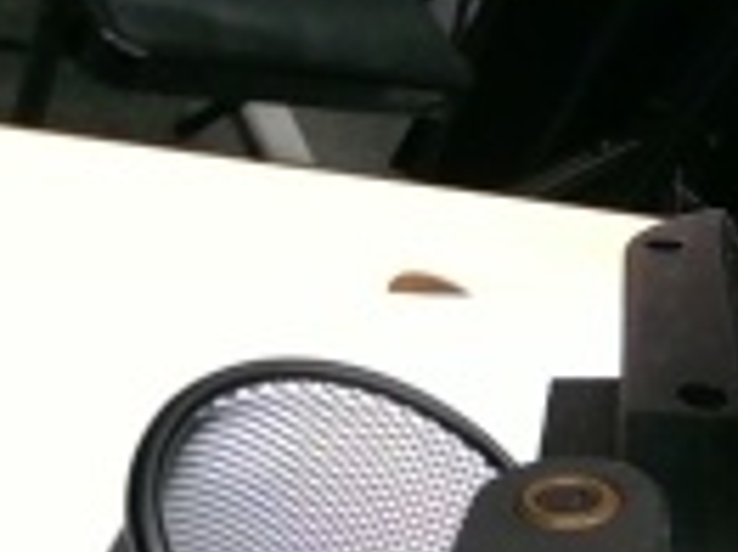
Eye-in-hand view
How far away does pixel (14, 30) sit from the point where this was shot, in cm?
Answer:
Close to 159.6 cm.
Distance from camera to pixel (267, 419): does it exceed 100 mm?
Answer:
yes
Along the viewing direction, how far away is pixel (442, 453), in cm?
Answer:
It's roughly 27.3 cm from the lens.
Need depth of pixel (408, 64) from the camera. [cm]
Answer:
114.3 cm or so.
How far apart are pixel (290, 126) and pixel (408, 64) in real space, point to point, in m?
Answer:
About 0.567 m apart.
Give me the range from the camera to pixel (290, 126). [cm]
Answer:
Approximately 169.5 cm.
